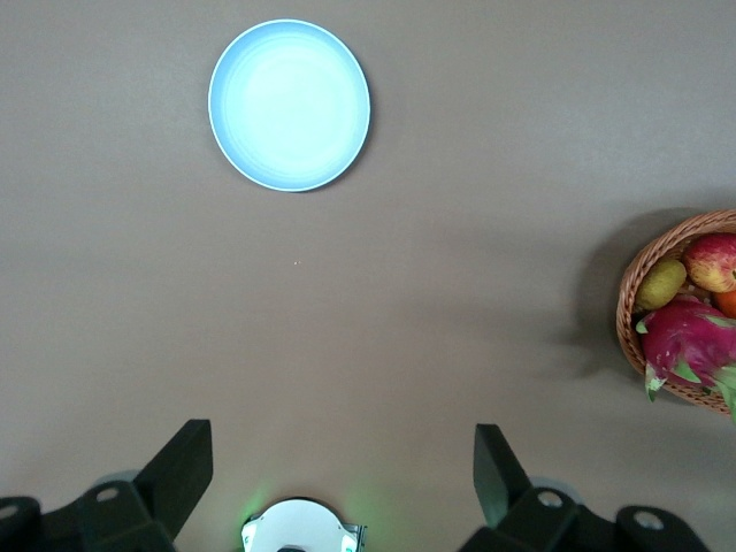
depth from camera for the basket
Roughly is fine.
0.53 metres
Please estimate the real-world length of the yellow-green fruit, taking its longest visible dimension. Roughly is fine.
0.07 metres
how far apart the yellow-green fruit at (662, 281) and the blue plate at (290, 102)
Roughly is fine.
0.51 metres
Any idea how wide the yellow-green fruit is? Roughly is fine.
0.05 metres
